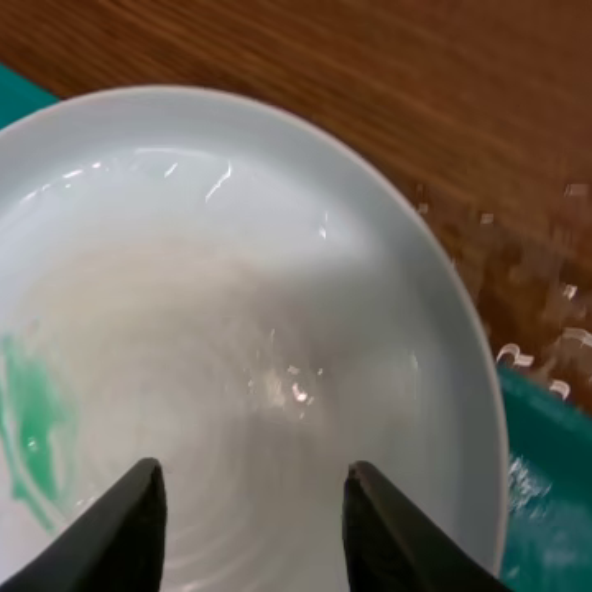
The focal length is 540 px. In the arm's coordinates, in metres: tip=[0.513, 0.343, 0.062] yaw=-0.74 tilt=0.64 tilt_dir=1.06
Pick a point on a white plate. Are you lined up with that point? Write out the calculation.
White plate: pixel (160, 272)
Spot straight below the gripper: (287, 456)
Offset right in the picture ≈ -0.037 m
Offset up in the picture ≈ 0.054 m
Picture right, in the arm's axes = (cos(yaw), sin(yaw)) = (cos(-0.74), sin(-0.74)) = (0.738, -0.674)
Picture up, in the arm's axes = (-sin(yaw), cos(yaw)) = (0.674, 0.738)
Move = offset right × picture right + offset up × picture up = -0.037 × (0.738, -0.674) + 0.054 × (0.674, 0.738) = (0.009, 0.065) m
Goal = tip + move = (0.513, 0.343) + (0.009, 0.065) = (0.522, 0.408) m
Length of the move = √(0.009² + 0.065²) = 0.066 m
Lined up (within 0.02 m)? 0.066 ≥ 0.02, so no
